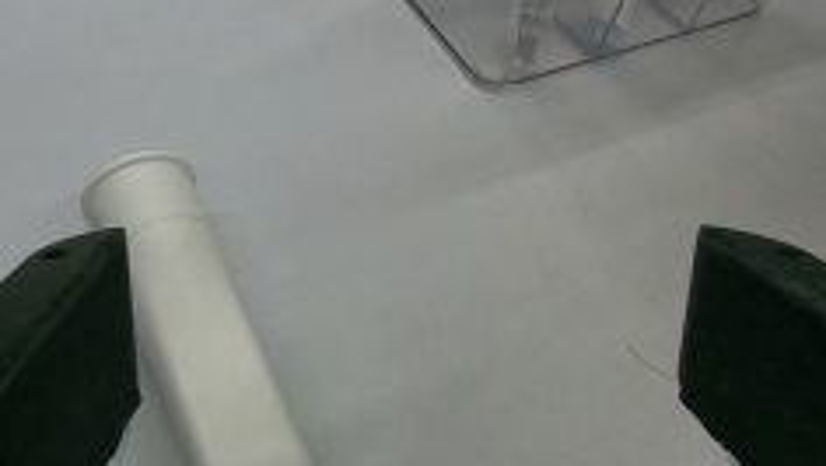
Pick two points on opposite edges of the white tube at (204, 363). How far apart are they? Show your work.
Actual size ≈ 2.0 cm
Edge pixels: (160, 382), (257, 342)
Apparent size = sqrt((257 - 160)^2 + (382 - 342)^2) = 105 px
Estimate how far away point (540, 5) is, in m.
0.210
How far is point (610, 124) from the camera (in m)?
0.230
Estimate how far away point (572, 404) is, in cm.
17.1
